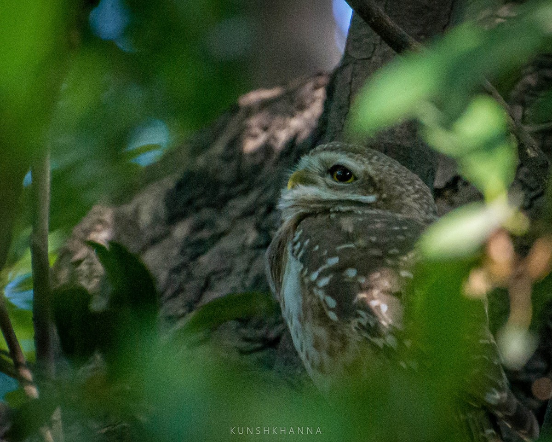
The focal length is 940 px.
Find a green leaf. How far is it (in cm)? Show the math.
Location: (463, 230)
Endpoints: (420, 251), (512, 207)
Span in the image = √((512 - 420)² + (251 - 207)²) = 102 px
True span ≈ 3.7 cm
Distance from the camera = focal length × true span / span in the image = 940 × 3.7 / 102 = 34.1 cm
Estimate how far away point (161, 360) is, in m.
0.341
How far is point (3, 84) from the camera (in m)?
0.296
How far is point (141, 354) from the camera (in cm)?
34.5
